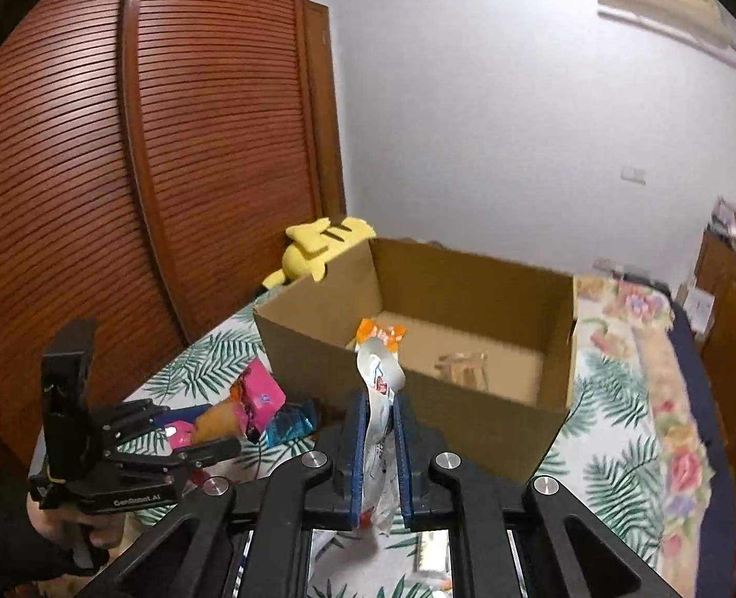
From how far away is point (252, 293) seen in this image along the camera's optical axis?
1066 mm

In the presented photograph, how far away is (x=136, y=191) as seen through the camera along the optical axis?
2.143ft

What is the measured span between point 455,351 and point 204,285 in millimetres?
776

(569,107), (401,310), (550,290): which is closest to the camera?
(550,290)

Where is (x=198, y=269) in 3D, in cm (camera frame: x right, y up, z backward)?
(-50.4, 9.1, -85.7)

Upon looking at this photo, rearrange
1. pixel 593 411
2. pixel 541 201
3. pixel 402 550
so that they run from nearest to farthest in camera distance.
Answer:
pixel 402 550
pixel 593 411
pixel 541 201

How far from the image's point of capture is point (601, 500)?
20.3 centimetres

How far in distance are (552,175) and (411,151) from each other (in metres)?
0.918

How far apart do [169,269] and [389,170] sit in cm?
171.1

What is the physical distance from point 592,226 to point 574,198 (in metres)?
0.208

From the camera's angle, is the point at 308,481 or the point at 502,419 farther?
the point at 502,419

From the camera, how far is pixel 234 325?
0.529m

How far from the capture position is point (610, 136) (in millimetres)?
1250

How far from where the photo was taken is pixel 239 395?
0.772 ft

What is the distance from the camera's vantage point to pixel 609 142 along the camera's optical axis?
1.275m

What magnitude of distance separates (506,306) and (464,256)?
91 mm

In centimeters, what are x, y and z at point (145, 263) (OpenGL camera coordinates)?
(-61.5, 10.5, -73.0)

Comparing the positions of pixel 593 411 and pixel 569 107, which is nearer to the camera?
pixel 593 411

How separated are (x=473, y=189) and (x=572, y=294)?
1773 mm

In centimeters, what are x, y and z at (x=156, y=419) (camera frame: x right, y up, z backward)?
(-18.1, -9.9, -21.6)

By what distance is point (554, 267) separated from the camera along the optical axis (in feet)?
6.016

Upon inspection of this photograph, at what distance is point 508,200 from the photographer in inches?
70.77

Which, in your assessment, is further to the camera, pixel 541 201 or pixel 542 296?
pixel 541 201
